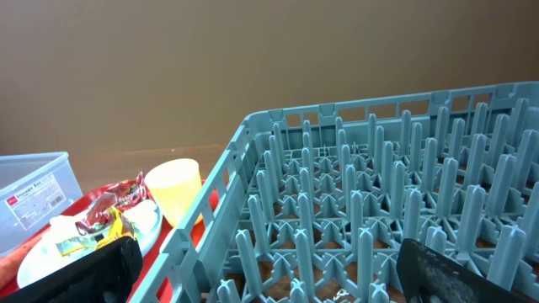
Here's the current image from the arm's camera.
In the plane at right angles to the fingers, the tool must move to align with the plate located at x=44, y=261 by 302 millimetres to the left and 216 millimetres down.
The plate located at x=44, y=261 lies ahead of the gripper tips, along the gripper axis, by 196 millimetres.
Measured from the fingertips, the carrot located at x=13, y=259 is 449 millimetres away.
